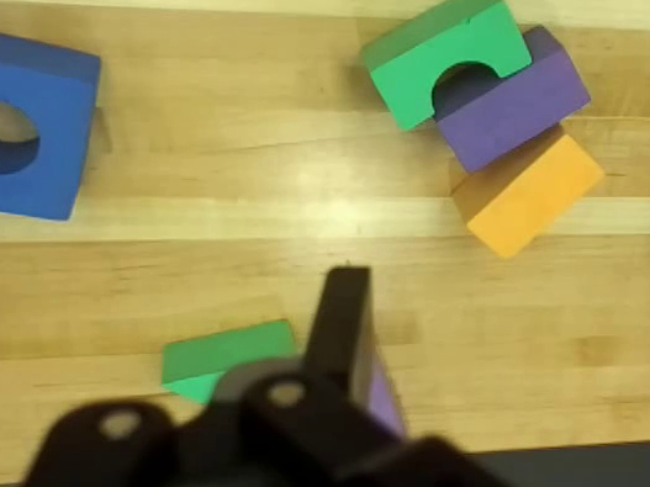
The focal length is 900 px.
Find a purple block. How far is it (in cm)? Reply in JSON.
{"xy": [496, 115], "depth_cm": 45.6}
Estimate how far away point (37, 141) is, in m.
0.446
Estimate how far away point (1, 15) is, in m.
0.423
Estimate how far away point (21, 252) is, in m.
0.481
